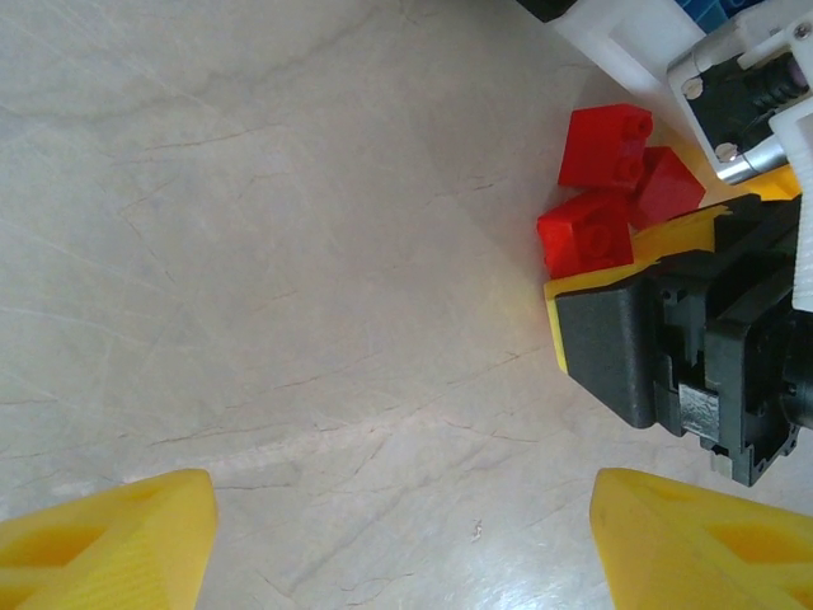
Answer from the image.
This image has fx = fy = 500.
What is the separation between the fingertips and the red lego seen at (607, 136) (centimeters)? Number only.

16.9

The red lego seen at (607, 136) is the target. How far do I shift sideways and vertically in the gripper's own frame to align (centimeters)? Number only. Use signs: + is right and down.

[8.3, -4.6]

